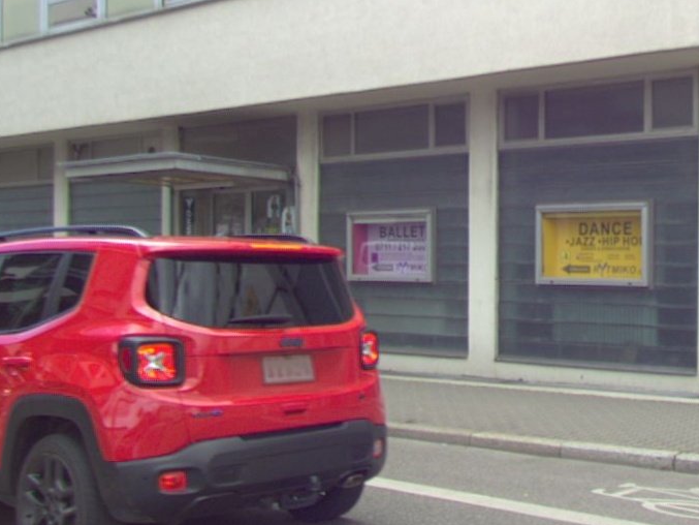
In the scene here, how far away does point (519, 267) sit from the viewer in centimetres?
1307

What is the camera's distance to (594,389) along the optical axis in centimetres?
1162

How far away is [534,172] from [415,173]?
2.04 metres

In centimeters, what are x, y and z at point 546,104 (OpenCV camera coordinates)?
(243, -191, 1259)

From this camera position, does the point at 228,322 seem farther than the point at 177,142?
No

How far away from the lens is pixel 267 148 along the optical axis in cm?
1929

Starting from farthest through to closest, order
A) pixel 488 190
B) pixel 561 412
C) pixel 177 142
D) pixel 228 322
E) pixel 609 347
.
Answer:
pixel 177 142 > pixel 488 190 > pixel 609 347 > pixel 561 412 > pixel 228 322

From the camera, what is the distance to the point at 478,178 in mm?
13276

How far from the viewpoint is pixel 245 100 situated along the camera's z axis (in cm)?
1524

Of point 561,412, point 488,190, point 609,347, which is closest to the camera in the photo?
point 561,412

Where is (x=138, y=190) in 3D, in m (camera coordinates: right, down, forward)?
(-3.51, -1.21, 19.03)

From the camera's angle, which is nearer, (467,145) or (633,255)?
(633,255)

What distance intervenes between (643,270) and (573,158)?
5.41 feet

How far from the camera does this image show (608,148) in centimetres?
1191

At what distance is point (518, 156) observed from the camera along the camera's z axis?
12.9 meters

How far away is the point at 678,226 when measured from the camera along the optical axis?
441 inches

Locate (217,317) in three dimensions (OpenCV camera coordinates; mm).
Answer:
(-548, 231, 4697)

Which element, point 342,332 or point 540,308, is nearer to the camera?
point 342,332

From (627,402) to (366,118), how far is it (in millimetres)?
6285

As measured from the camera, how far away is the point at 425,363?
536 centimetres

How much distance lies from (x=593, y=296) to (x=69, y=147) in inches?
465

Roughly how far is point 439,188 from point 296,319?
927cm

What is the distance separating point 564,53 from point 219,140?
28.5 feet
